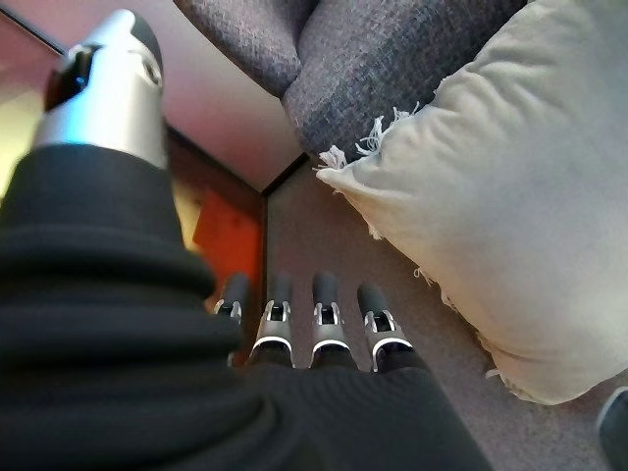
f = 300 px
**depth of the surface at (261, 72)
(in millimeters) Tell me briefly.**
The depth of the surface at (261, 72) is 525 millimeters.

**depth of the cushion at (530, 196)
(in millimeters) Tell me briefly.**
The depth of the cushion at (530, 196) is 277 millimeters.

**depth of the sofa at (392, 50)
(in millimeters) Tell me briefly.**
The depth of the sofa at (392, 50) is 352 millimeters.

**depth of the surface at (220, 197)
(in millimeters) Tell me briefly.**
The depth of the surface at (220, 197) is 1145 millimeters.

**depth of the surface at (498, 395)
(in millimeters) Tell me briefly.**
The depth of the surface at (498, 395) is 411 millimeters.

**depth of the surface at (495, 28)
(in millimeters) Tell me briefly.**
The depth of the surface at (495, 28) is 346 millimeters.

